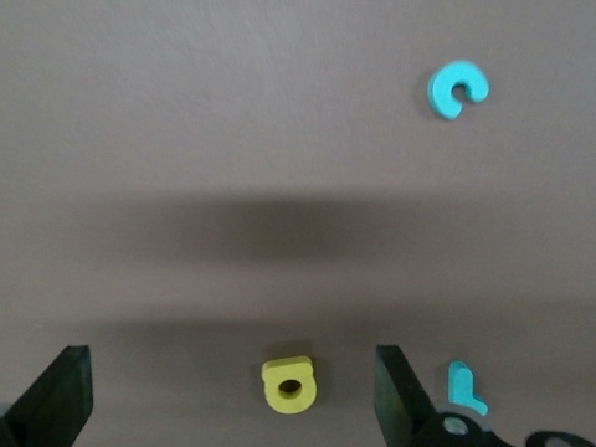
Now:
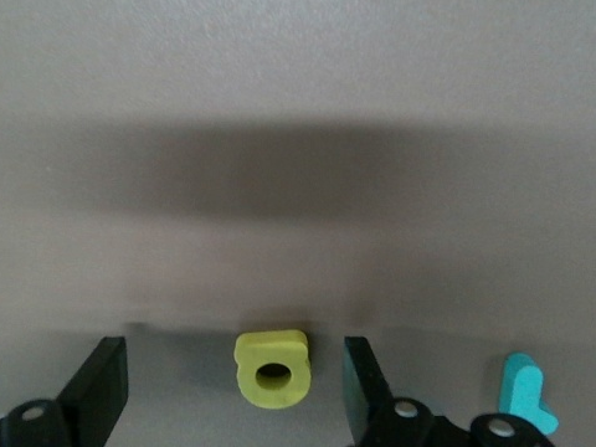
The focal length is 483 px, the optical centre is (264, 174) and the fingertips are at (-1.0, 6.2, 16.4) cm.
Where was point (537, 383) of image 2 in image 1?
[469, 380]
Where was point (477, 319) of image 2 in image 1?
[426, 338]
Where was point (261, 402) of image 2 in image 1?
[282, 409]
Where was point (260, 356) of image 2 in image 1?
[280, 375]
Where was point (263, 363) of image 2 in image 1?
[283, 380]
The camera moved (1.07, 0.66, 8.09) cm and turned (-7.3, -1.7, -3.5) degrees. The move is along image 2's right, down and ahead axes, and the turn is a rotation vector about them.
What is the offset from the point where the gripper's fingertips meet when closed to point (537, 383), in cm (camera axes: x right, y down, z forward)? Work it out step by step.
Same point in image 1: (469, 380)
Lens distortion: small
Corrected for the turn = (469, 380) rotated by (7.3, 1.7, 3.5) degrees = (465, 325)
Parallax in x = 465 − 537 = -72 px
Pixels from centre = 465 − 264 = 201 px
Depth = (focal length × move right − pixels from centre × move ahead) / parallax = (483 × 1.07 − 201 × 8.09) / (-72) = (516.81 − 1626.09) / (-72) = -1109.28 / (-72) = 15.4 cm
Right of the camera = (x − centre x) × depth / focal length = (537 − 264) × 15.4 / 483 = 8.7 cm
Down from the camera = (y − centre y) × depth / focal length = (383 − 174) × 15.4 / 483 = 6.7 cm
Offset = (right, down, depth) − fingertips = (8.7, 6.7, 15.4) − (-1.0, 6.2, 16.4) = (9.7, 0.5, -1.0) cm
Would closing now pinch that exact spot? no
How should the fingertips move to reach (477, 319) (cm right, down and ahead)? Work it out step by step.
Same point in image 1: (426, 338)
Lens distortion: small
Corrected for the turn = (426, 338) rotated by (7.3, 1.7, 3.5) degrees = (428, 283)
Parallax in x = 428 − 477 = -49 px
Pixels from centre = 428 − 264 = 164 px
Depth = (focal length × move right − pixels from centre × move ahead) / parallax = (483 × 1.07 − 164 × 8.09) / (-49) = (516.81 − 1326.76) / (-49) = -809.95 / (-49) = 16.5 cm
Right of the camera = (x − centre x) × depth / focal length = (477 − 264) × 16.5 / 483 = 7.3 cm
Down from the camera = (y − centre y) × depth / focal length = (319 − 174) × 16.5 / 483 = 5.0 cm
Offset = (right, down, depth) − fingertips = (7.3, 5.0, 16.5) − (-1.0, 6.2, 16.4) = (8.3, -1.2, 0.1) cm
Would closing now pinch that exact spot? no
